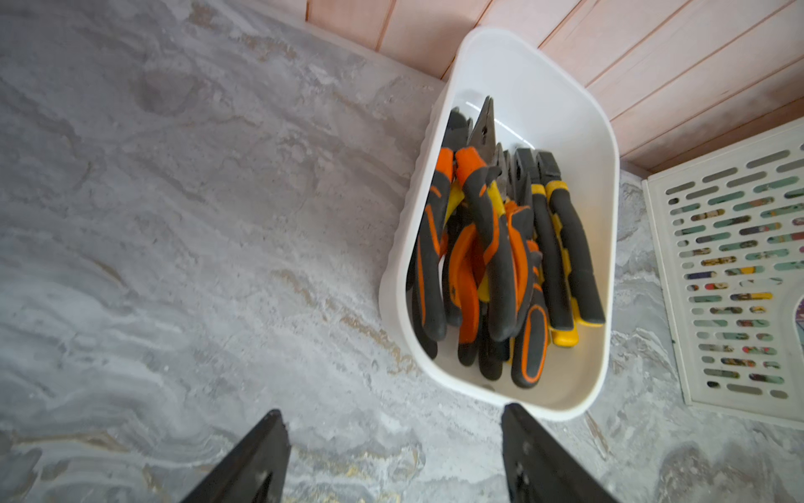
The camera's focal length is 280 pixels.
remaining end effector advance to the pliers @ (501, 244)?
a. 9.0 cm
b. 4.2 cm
a
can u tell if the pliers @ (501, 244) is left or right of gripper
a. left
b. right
b
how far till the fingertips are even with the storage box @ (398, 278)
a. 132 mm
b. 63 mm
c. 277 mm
b
